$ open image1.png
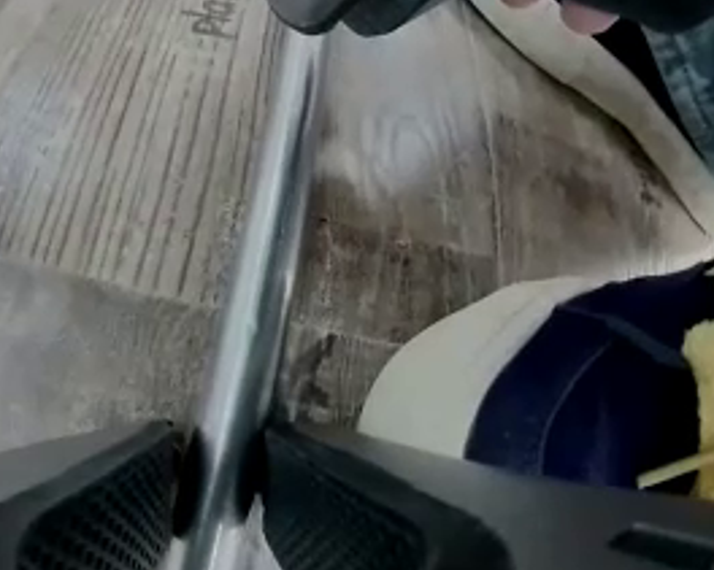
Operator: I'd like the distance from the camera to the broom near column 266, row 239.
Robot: Somewhere near 116 mm.
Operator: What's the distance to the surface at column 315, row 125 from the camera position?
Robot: That's 135 mm.
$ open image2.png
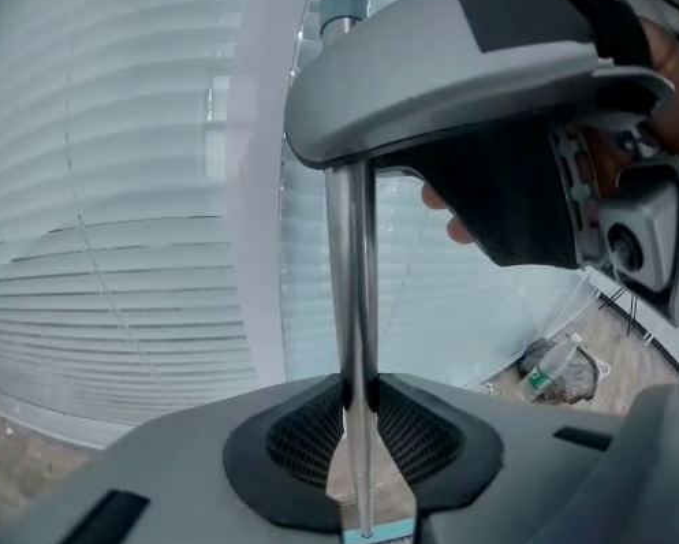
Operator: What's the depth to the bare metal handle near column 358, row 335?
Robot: About 97 mm from the camera.
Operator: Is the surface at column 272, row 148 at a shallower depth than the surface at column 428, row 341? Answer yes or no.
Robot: yes
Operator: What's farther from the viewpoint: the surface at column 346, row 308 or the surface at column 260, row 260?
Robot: Farther: the surface at column 260, row 260
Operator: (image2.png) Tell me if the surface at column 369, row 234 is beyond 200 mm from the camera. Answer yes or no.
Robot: no
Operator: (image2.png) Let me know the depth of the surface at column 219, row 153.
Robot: It's 119 mm away.
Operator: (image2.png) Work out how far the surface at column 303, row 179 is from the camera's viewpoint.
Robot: That's 151 mm.
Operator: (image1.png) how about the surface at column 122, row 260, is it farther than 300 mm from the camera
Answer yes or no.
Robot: no
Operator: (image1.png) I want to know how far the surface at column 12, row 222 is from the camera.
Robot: 90 mm.
